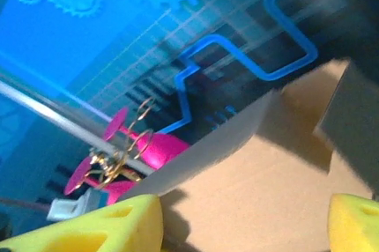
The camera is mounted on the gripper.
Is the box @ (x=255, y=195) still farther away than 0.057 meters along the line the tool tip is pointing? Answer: Yep.
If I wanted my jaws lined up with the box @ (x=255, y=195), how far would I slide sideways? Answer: 0.011 meters right.
